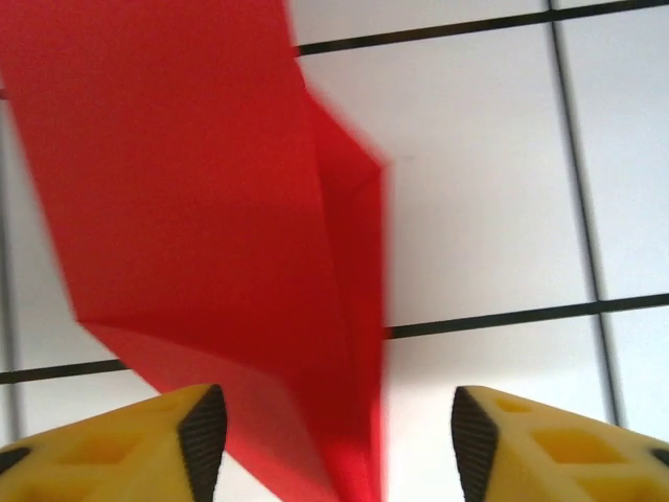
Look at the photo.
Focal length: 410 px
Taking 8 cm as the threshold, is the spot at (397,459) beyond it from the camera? Yes.
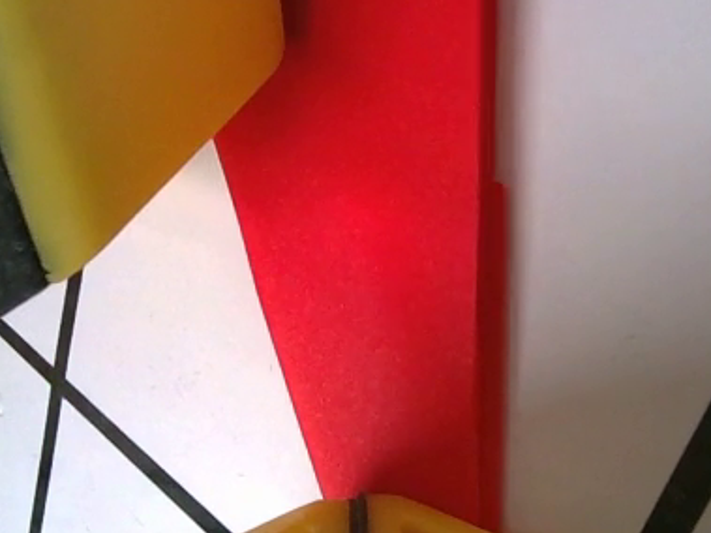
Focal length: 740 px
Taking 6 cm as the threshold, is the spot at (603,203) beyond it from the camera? Yes.
